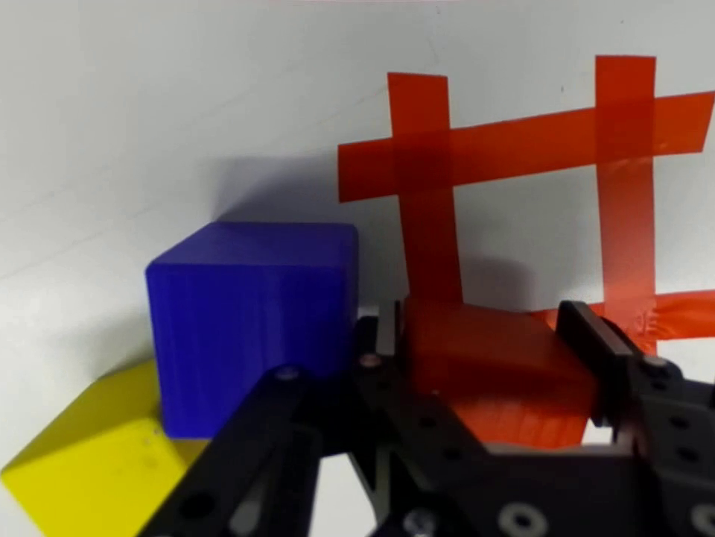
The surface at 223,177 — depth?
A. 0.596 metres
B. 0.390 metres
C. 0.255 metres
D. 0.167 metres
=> D
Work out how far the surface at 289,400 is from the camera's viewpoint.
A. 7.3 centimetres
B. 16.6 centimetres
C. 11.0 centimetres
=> C
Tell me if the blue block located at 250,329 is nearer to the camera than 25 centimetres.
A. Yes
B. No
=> A
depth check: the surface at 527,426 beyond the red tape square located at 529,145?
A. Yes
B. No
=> B
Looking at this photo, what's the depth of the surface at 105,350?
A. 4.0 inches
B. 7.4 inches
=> B
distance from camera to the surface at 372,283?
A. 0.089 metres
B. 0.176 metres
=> B
